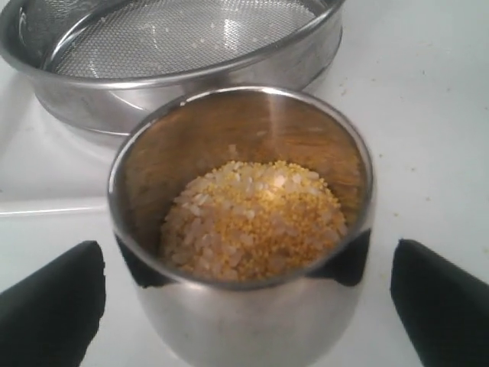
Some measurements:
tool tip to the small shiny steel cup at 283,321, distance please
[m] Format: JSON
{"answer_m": 0.036}

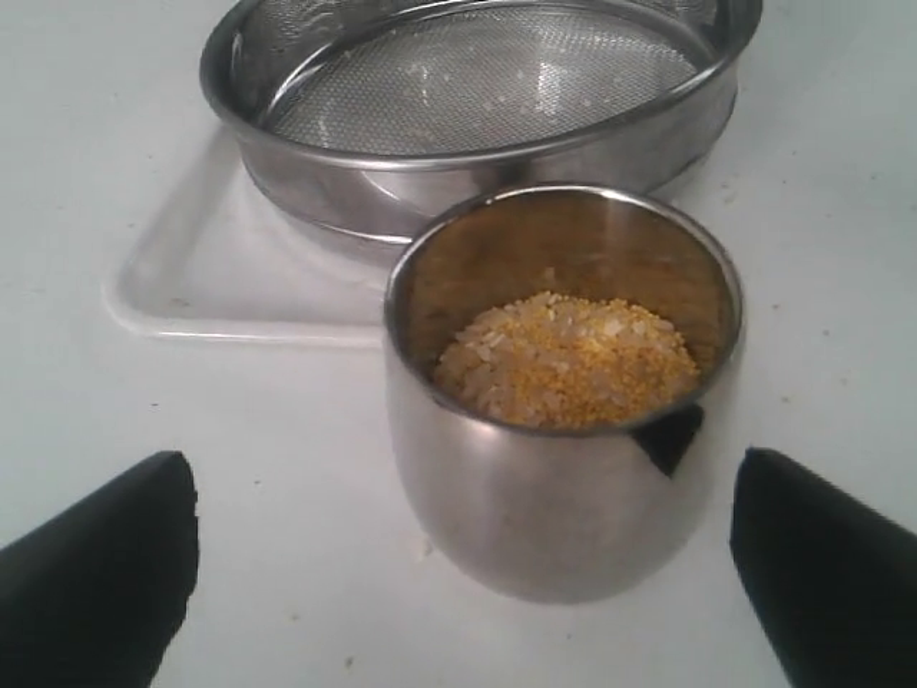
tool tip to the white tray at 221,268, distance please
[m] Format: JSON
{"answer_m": 0.169}

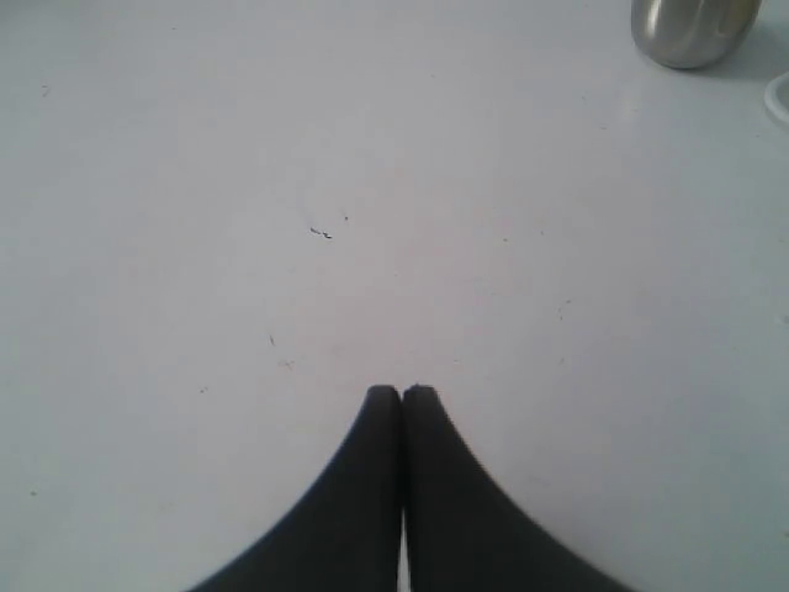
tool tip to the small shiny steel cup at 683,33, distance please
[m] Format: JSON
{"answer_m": 0.344}

